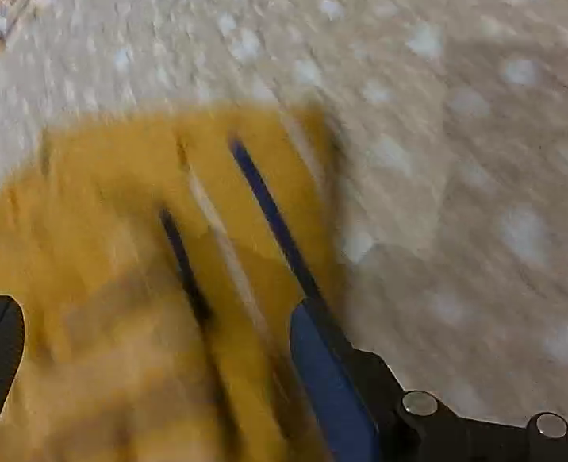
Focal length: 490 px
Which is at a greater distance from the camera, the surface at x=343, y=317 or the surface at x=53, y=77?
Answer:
surface at x=53, y=77
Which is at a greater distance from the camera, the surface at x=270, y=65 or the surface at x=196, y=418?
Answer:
surface at x=270, y=65
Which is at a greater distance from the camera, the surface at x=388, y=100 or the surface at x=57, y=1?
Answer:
surface at x=57, y=1
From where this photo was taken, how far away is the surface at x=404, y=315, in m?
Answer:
0.159
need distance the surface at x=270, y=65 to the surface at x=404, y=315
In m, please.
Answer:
0.139
